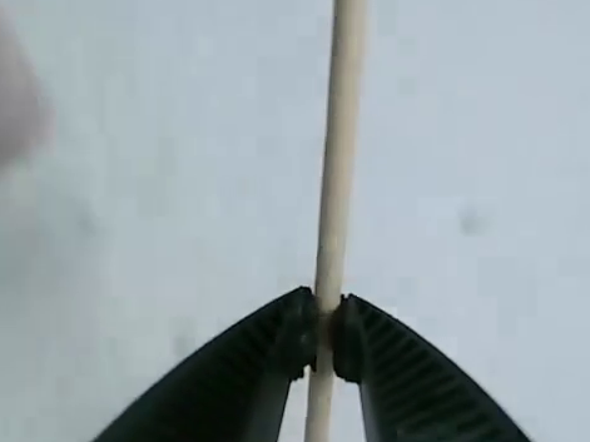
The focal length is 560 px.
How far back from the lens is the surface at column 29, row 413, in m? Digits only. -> 0.215
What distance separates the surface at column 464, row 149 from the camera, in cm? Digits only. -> 26.4
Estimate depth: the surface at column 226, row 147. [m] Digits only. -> 0.236
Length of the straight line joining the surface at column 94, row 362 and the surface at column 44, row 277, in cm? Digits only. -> 3.7
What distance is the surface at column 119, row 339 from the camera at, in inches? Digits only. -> 8.8
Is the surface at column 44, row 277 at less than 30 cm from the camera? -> Yes
